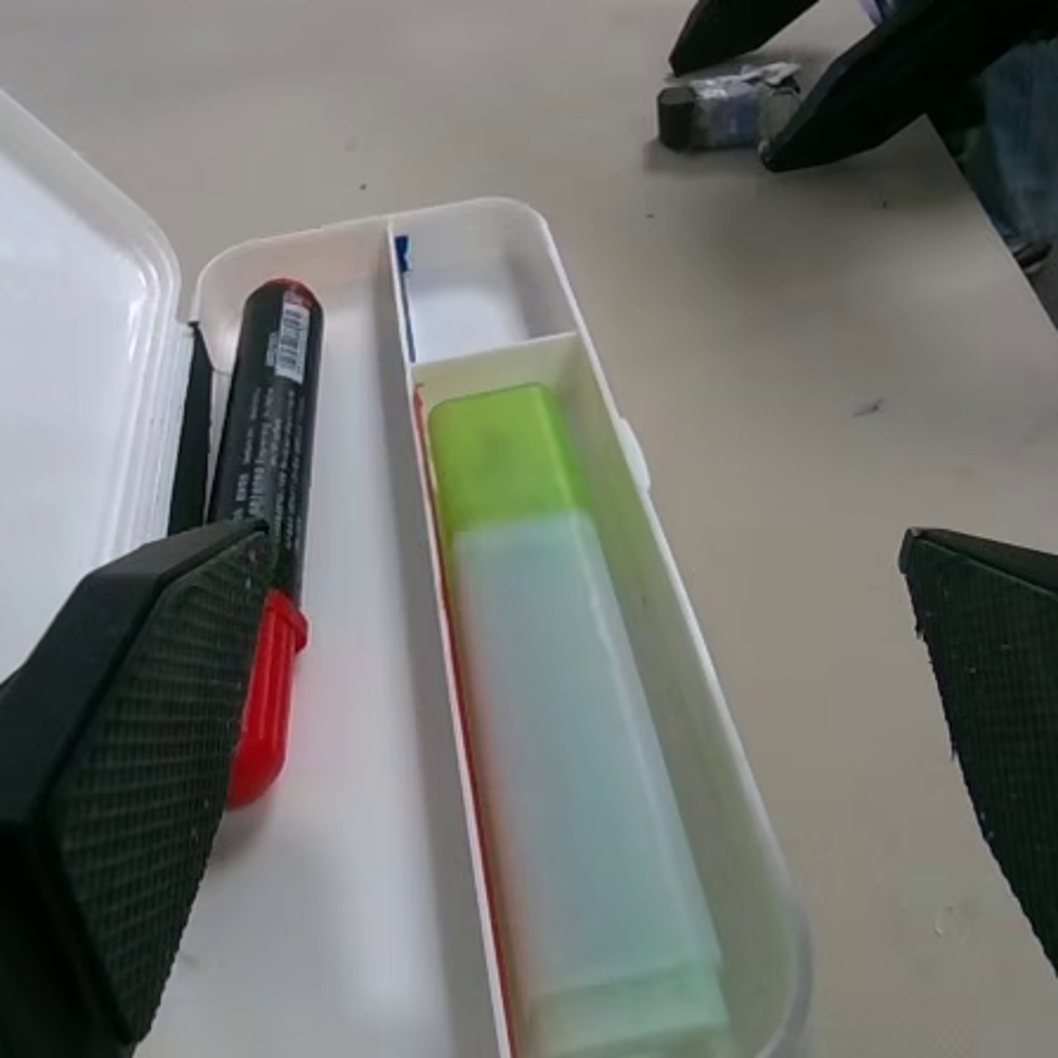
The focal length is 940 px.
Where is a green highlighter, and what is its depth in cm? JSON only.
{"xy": [615, 962], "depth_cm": 11.6}
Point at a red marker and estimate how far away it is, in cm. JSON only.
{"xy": [263, 466], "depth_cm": 17.5}
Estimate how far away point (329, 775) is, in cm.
14.6
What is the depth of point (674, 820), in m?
0.129
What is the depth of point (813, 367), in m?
0.209
